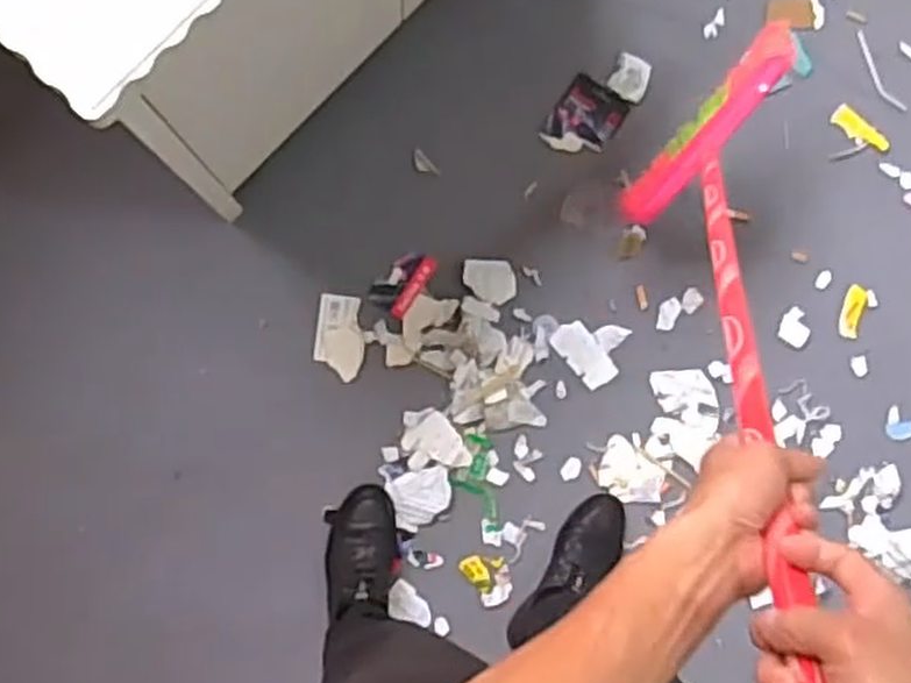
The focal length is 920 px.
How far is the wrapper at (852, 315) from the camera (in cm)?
146.2
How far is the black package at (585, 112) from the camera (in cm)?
143.4
